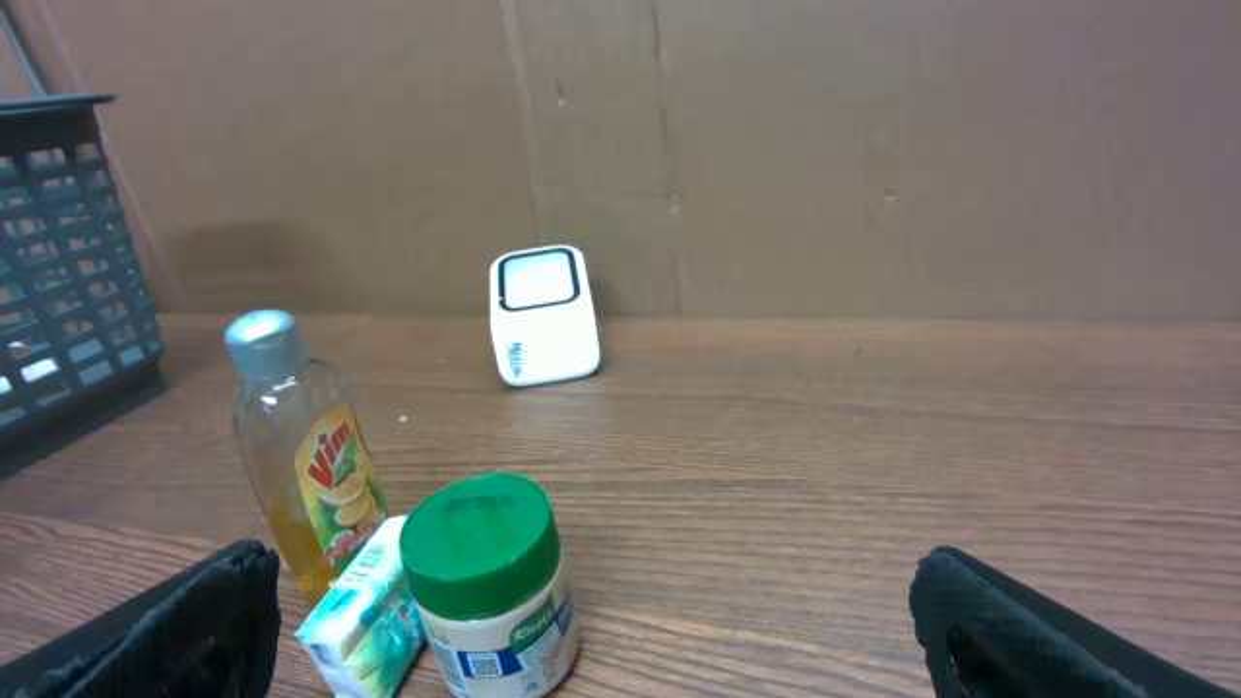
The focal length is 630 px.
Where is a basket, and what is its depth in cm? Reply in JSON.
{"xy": [80, 332], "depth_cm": 55.3}
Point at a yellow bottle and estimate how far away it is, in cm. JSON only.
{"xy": [295, 425], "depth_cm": 30.3}
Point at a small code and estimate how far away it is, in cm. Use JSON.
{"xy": [446, 656], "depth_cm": 26.6}
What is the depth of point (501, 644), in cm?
25.8
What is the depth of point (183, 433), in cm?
55.4
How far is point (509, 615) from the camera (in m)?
0.253
